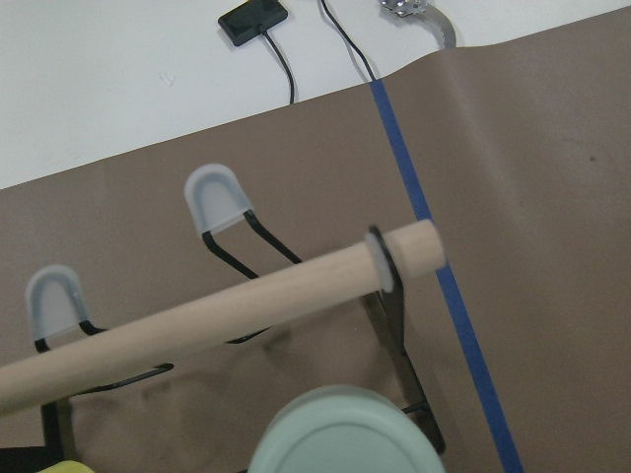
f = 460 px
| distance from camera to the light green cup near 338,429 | 12.9 cm |
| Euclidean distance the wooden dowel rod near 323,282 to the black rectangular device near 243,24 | 49.9 cm |
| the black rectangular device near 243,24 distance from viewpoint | 53.5 cm |
